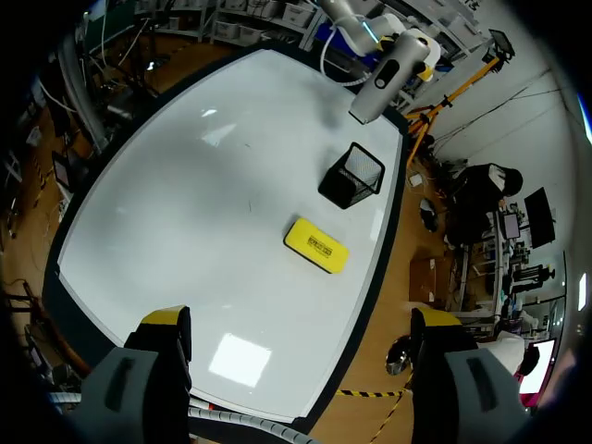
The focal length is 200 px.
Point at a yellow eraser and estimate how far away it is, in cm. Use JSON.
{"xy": [305, 238], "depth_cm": 31.7}
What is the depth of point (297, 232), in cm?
31.6
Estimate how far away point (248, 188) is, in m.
0.327
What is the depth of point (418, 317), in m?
0.072
